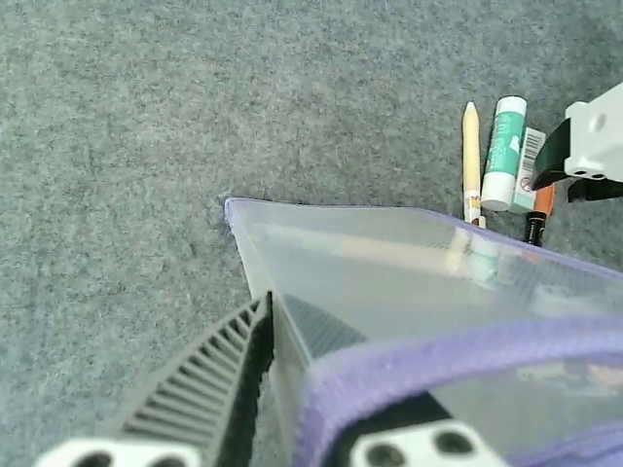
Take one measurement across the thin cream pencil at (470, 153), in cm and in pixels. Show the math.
Physical span ≈ 9.1 cm
Edges: (470, 101), (472, 223)
Span in pixels = √((472 − 470)² + (223 − 101)²) = 122 px
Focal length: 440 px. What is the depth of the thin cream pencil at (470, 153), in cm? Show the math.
Depth = focal length × physical span / span in pixels = 440 × 9.1 / 122 = 32.8 cm
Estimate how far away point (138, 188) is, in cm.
26.4
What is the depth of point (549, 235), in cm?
31.5
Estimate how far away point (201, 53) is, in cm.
29.0
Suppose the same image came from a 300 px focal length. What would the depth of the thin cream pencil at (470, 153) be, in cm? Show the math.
Depth = focal length × physical span / span in pixels = 300 × 9.1 / 122 = 22.4 cm
